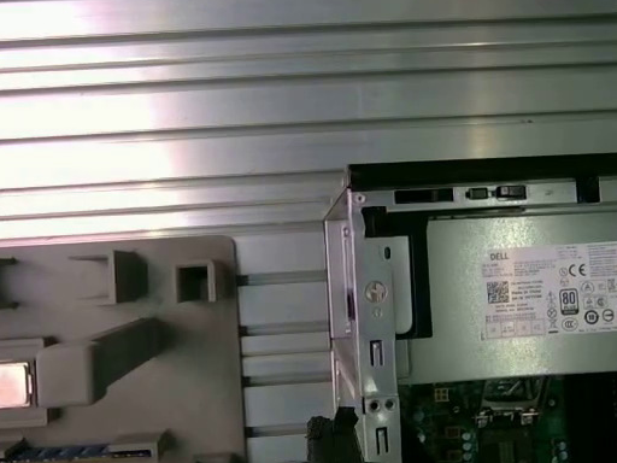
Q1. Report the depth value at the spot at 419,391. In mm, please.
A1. 358 mm

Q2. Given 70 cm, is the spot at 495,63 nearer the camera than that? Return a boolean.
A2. true

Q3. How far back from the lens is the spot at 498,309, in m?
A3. 0.225 m

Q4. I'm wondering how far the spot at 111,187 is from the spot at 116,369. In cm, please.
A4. 16.6 cm

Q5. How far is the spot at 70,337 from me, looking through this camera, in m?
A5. 0.364 m

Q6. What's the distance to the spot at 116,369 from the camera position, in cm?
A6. 27.5 cm

